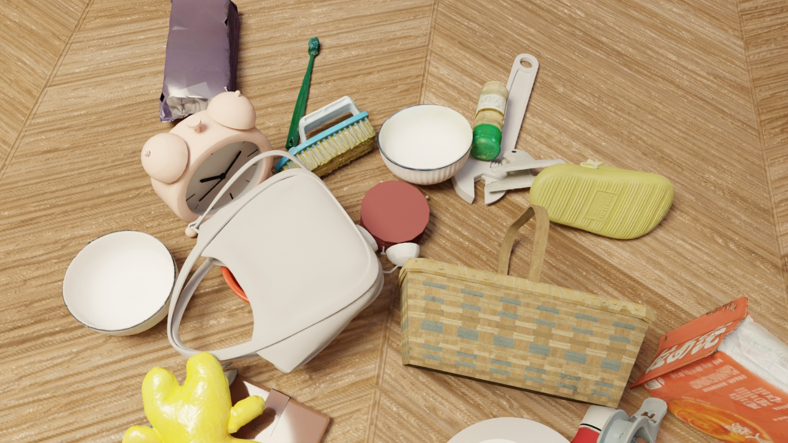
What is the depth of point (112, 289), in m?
0.586
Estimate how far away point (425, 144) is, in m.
0.688
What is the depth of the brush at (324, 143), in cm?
72.3
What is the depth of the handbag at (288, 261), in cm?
59.7
